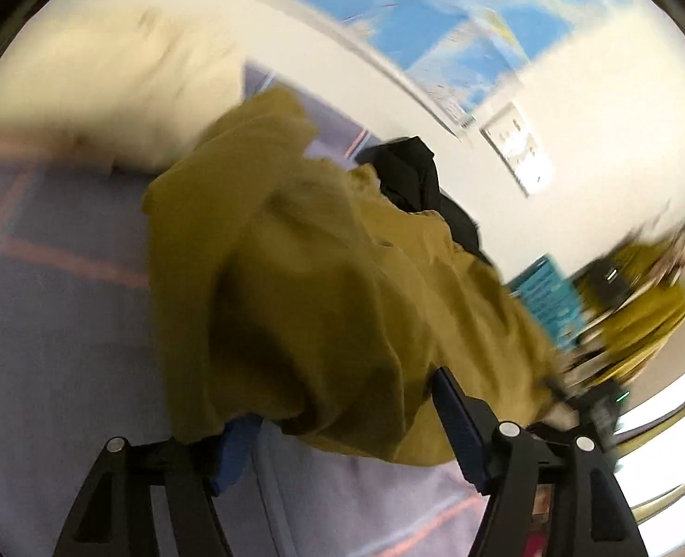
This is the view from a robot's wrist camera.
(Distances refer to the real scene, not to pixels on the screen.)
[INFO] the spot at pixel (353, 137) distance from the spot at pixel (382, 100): 3 in.
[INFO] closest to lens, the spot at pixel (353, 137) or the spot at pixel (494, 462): The spot at pixel (494, 462).
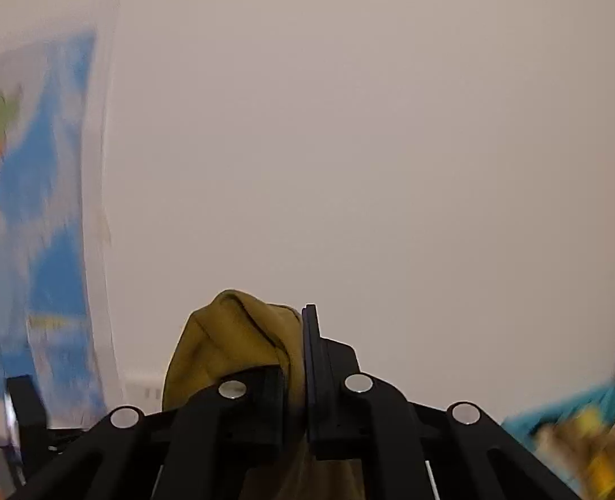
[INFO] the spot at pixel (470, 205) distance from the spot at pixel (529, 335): 10 in.
